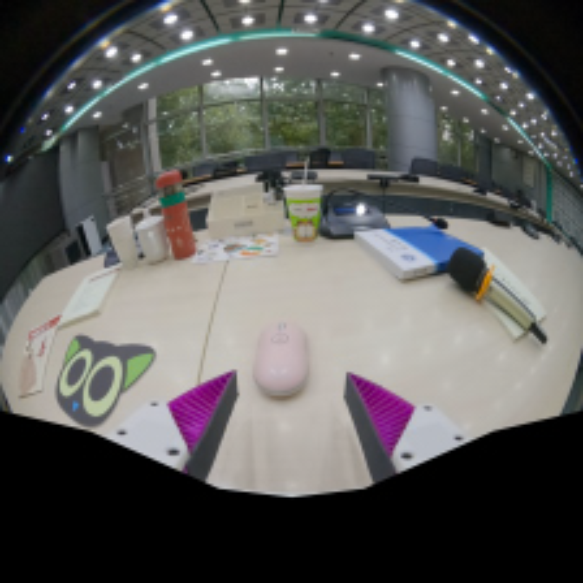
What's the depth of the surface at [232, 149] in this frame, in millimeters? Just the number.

4113

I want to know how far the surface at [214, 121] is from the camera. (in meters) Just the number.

3.633

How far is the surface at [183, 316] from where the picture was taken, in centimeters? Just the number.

34.0

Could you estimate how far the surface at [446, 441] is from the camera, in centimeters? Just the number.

6.1

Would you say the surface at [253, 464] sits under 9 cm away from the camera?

No.

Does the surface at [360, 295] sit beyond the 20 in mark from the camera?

No.

